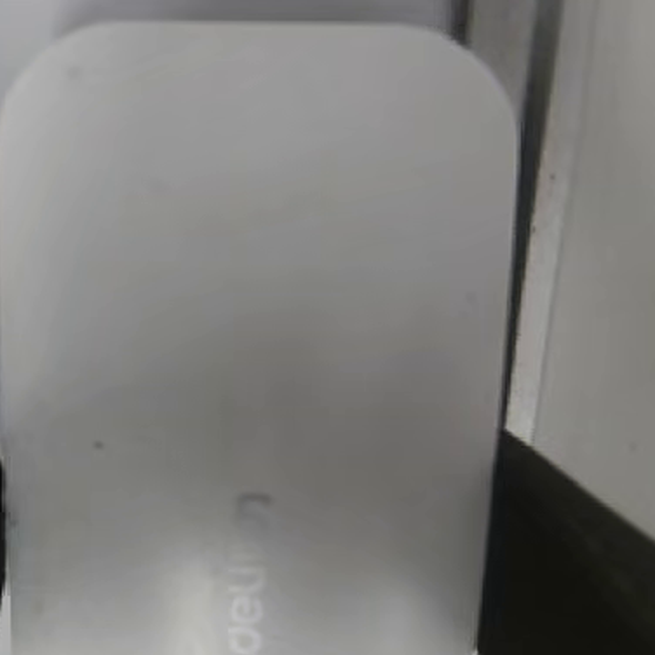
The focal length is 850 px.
how far to strafe and how far to raise or lower to aim at the eraser seen at (243,399)
[inches]
0.1 inches right, 0.8 inches up
